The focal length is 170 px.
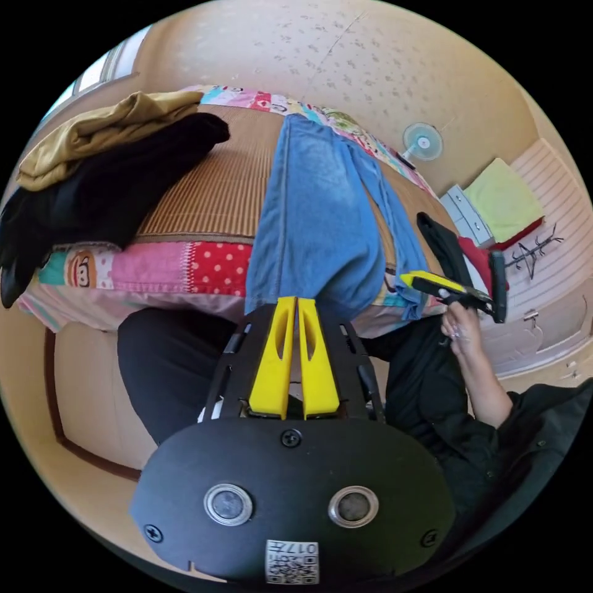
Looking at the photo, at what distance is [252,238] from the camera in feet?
0.784

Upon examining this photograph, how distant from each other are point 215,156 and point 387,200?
510mm

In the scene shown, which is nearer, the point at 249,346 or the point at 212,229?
the point at 249,346

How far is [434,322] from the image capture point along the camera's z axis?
45.7 cm

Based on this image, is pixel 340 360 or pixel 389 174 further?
pixel 389 174

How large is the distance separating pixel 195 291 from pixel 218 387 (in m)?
0.194

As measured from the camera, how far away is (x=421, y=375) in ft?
1.202

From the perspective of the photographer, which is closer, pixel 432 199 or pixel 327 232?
pixel 327 232

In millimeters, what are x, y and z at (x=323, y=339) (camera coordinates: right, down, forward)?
(14, 23, 89)

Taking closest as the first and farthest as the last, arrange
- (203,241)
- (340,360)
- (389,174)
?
(340,360)
(203,241)
(389,174)

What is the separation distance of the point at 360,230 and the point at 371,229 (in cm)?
2.9

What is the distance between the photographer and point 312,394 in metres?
0.064

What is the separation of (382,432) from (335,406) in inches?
0.83

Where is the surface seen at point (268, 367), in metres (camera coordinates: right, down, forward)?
(-0.013, 0.032, 0.074)

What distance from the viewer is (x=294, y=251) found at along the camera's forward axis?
0.254 meters

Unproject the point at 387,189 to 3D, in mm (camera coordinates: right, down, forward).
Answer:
(324, -387, 504)

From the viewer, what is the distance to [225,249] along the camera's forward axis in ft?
0.730

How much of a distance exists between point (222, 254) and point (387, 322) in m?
0.442

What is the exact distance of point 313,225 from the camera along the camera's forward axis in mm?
292

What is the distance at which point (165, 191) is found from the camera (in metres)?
0.225

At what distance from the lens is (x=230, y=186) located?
272 mm

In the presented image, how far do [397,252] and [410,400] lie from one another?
0.370m

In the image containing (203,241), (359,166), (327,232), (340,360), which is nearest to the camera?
(340,360)
